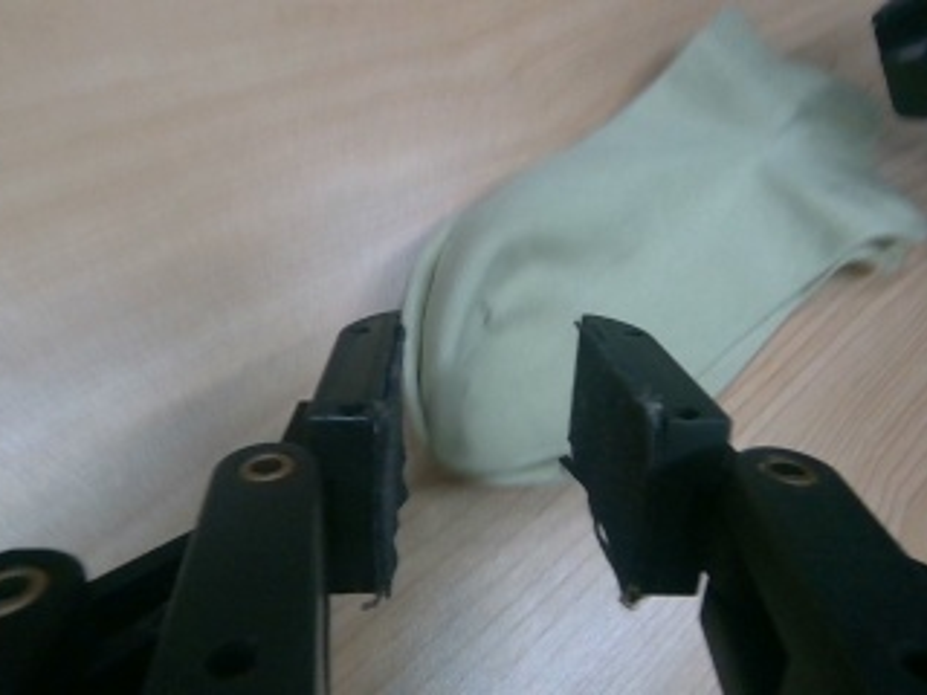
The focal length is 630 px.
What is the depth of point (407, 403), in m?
0.137
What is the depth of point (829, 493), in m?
0.067
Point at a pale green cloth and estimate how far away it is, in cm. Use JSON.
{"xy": [676, 227], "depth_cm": 17.9}
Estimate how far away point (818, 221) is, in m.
0.188
